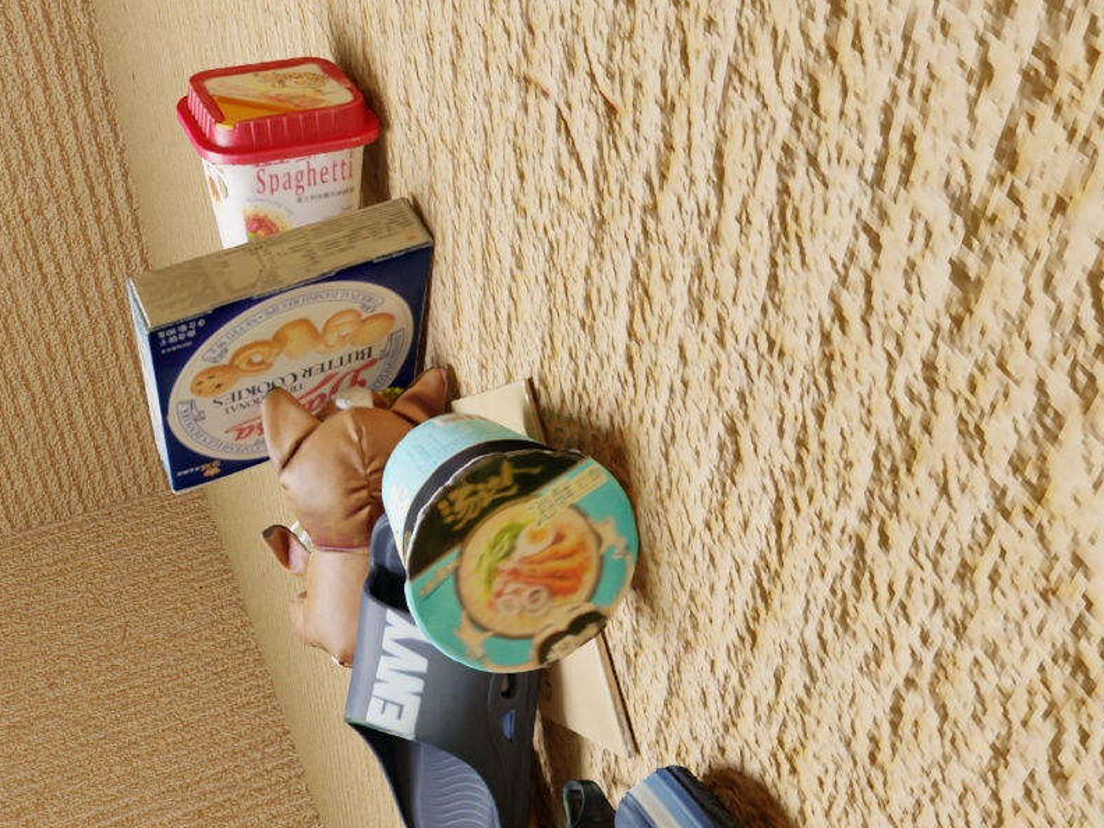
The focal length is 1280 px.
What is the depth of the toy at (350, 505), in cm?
84.6
